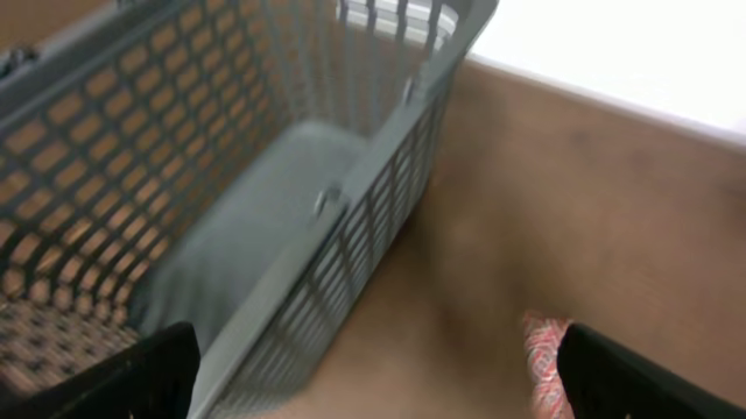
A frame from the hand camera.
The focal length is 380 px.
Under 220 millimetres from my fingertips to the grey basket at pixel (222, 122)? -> no
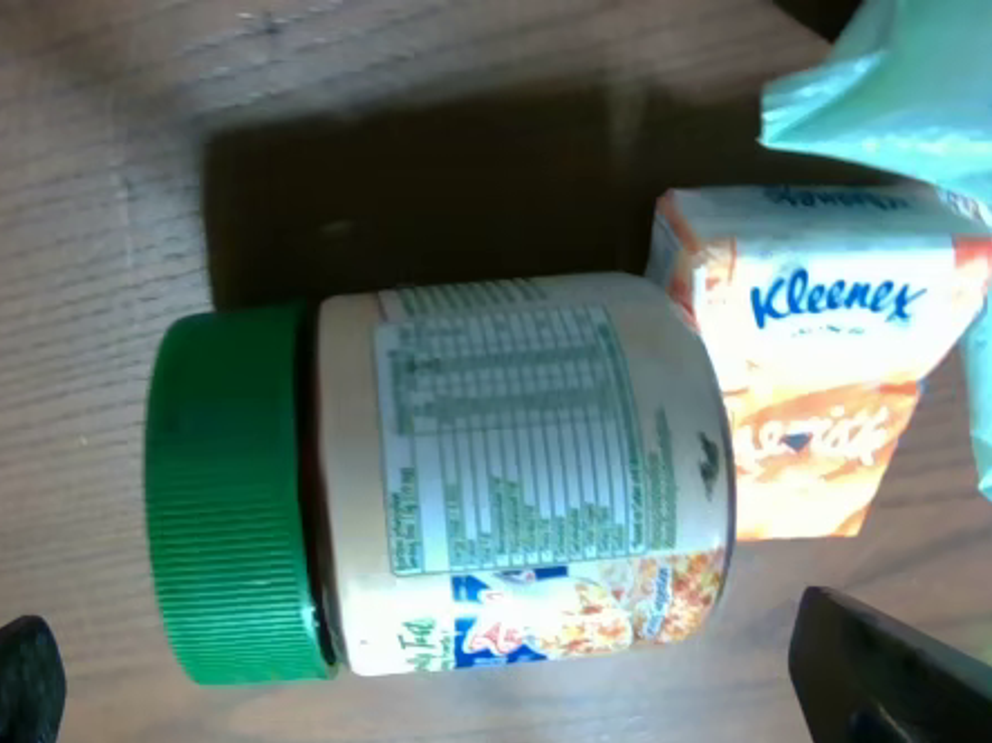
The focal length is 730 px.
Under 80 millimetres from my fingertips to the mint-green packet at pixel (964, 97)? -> no
